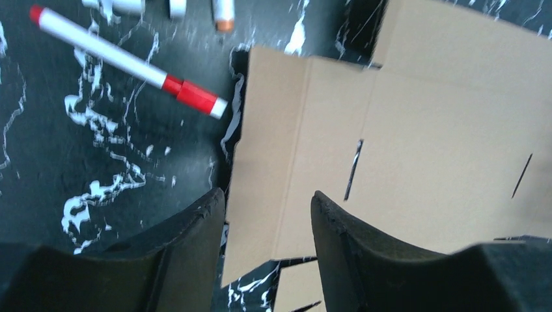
Measured point to point, the spot at pixel (314, 260) and the red-and-white marker located at (127, 60) are 23.3 cm apart.
The distance between the camera and the red-and-white marker located at (127, 60) comes out to 16.4 cm.
When the spot at pixel (245, 275) and the spot at pixel (245, 31) are compared by distance to the camera, the closer is the spot at pixel (245, 31).
The spot at pixel (385, 163) lies at roughly 26.6 cm from the camera.
The spot at pixel (245, 275) and the spot at pixel (385, 163) sit about 16.7 cm from each other.
